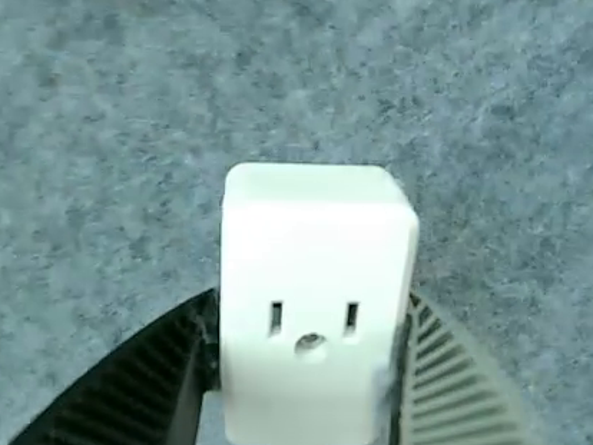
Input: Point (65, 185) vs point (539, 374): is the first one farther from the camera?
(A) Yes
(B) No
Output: (B)
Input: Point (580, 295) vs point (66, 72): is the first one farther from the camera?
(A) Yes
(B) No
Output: (A)
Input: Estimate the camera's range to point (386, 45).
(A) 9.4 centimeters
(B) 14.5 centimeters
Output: (B)
